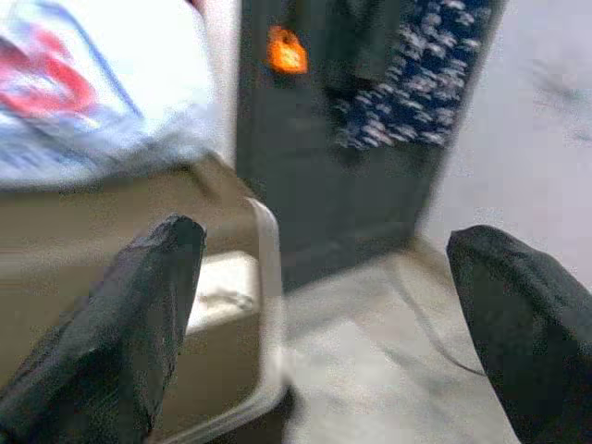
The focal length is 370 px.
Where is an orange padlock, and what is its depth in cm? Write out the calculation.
Position in the image: (287, 51)
Edge pixels: (287, 30), (287, 73)
Size in the image = 73 - 30 = 43 px
Actual size ≈ 8.5 cm
Depth = focal length × actual size / size in the image = 370 × 8.5 / 43 = 73.1 cm
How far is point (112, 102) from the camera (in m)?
0.324
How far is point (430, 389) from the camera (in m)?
0.978
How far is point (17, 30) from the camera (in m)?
0.279
